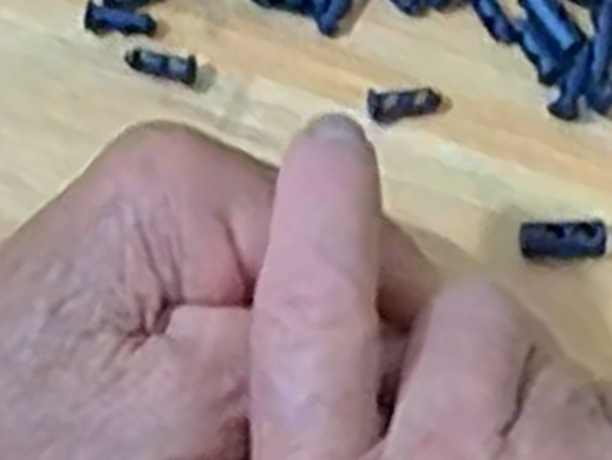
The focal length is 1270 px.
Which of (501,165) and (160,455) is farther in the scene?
(501,165)

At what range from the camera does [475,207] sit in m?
0.285

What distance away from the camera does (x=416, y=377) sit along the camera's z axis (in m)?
0.207

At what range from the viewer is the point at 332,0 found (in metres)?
0.299

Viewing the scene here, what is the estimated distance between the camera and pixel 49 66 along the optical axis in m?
0.297

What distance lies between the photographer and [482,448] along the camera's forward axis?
0.193 meters

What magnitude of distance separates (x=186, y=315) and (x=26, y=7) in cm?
11.8

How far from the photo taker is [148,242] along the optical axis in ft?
0.698

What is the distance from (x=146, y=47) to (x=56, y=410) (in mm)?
117

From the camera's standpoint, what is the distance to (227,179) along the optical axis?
0.721 ft

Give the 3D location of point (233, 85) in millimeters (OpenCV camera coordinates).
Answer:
(-17, -34, 297)

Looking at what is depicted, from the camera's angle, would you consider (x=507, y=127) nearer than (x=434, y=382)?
No

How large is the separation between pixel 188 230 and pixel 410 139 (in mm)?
88

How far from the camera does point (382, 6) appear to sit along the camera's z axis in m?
0.299

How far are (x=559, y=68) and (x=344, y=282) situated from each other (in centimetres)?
11.3

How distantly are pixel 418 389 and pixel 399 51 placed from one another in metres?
0.114

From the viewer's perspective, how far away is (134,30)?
0.299m

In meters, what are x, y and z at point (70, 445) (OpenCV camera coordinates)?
(-0.038, 0.035, 0.205)

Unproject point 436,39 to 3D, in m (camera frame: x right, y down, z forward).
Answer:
(0.030, -0.044, 0.298)

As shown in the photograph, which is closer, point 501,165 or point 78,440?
point 78,440
